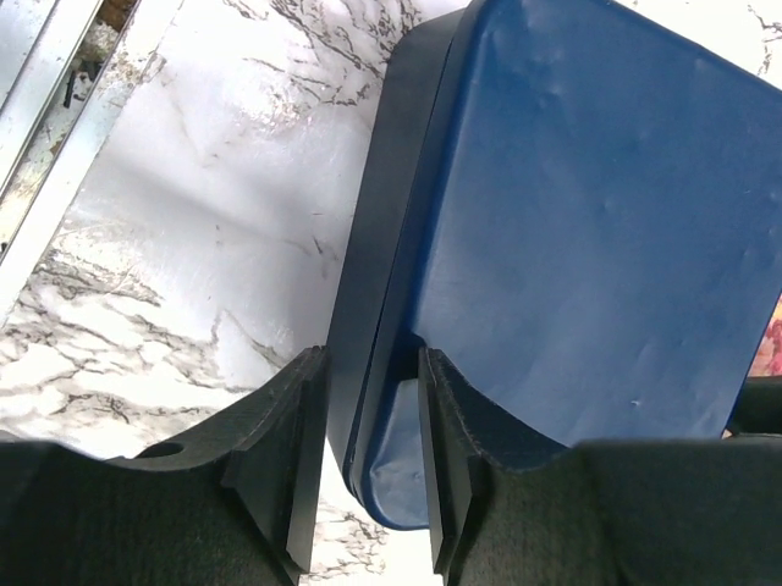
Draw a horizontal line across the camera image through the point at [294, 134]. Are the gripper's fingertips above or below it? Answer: The gripper's fingertips appear below the point at [294, 134] in the camera image.
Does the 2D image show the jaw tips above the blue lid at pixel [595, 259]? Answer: No.
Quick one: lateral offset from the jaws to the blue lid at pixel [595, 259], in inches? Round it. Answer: 3 in right, more or less.
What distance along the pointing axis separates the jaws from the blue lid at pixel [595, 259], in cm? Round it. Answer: The blue lid at pixel [595, 259] is 4 cm ahead.
